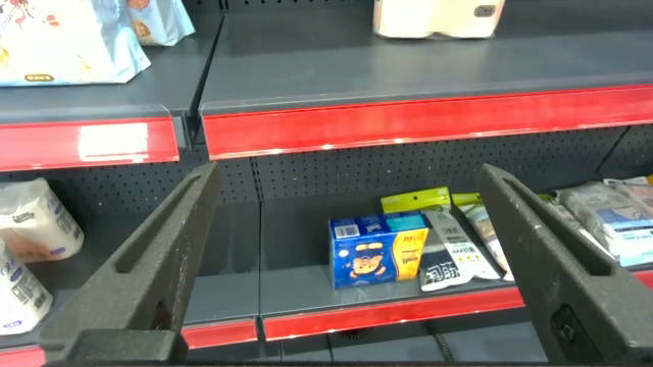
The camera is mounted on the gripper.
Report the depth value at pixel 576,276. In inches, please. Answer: Approx. 3.1 inches
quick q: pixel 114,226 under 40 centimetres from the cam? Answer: No
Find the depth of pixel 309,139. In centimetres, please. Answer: Approx. 30.7 centimetres
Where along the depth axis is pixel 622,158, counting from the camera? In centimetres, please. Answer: Approx. 86.1 centimetres
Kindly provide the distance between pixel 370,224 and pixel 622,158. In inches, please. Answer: Approx. 30.8 inches
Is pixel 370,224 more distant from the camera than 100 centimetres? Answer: No
